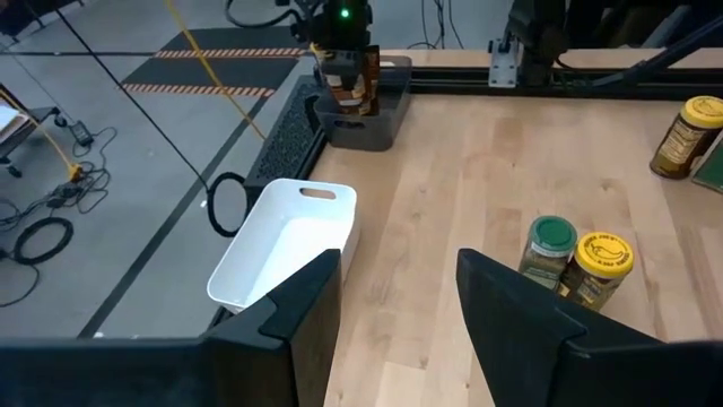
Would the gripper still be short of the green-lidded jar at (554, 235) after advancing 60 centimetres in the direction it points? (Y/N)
N
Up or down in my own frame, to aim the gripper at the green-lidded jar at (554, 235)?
down
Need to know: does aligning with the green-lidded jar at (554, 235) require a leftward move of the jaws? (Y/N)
N
